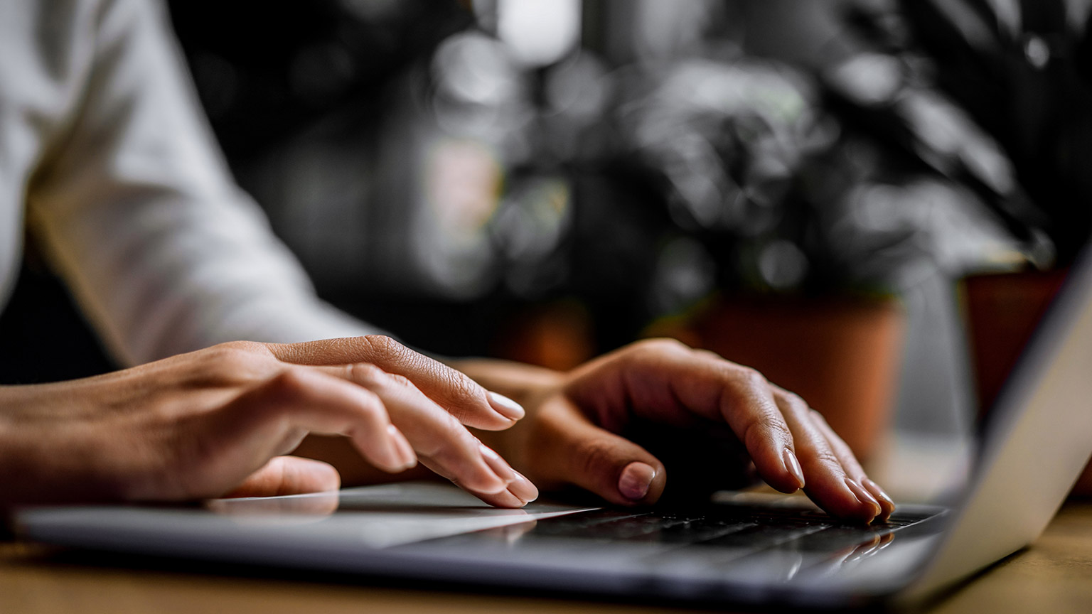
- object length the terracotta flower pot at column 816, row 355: 132 millimetres
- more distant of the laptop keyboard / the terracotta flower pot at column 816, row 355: the terracotta flower pot
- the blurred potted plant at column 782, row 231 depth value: 727 millimetres
